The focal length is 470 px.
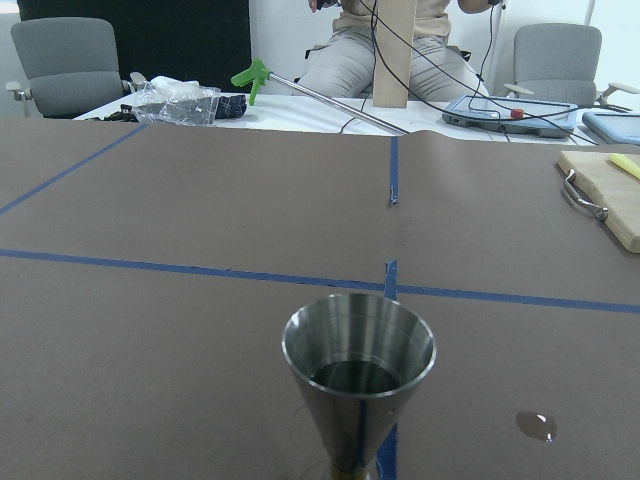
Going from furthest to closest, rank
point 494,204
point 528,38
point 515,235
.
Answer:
point 528,38
point 494,204
point 515,235

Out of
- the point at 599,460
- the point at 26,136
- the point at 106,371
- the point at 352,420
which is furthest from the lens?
the point at 26,136

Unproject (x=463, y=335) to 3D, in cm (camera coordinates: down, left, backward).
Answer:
(6.4, -9.9, -32.1)

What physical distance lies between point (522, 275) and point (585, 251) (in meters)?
0.082

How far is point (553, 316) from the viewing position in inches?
13.39

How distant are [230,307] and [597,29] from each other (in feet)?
8.233

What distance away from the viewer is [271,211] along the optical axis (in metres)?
0.489

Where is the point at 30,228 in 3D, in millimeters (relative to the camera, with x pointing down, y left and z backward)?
(-14, 284, -454)

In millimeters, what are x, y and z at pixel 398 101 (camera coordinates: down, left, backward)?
(-385, -212, -1267)

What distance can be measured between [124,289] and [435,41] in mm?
1516

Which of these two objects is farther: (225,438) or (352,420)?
(225,438)

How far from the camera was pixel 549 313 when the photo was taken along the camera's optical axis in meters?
0.343

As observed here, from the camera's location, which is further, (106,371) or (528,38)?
(528,38)

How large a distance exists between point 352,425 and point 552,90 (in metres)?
2.483

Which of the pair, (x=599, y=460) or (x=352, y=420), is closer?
(x=352, y=420)

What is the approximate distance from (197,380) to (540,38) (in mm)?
2414

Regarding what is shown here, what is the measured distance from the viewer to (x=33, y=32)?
212.7cm

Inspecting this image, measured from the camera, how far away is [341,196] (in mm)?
522

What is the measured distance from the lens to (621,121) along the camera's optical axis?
1075mm

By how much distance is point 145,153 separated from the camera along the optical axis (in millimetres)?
641

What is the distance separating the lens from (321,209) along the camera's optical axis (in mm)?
492

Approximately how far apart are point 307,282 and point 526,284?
6.95 inches

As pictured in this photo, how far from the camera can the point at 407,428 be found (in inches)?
10.05
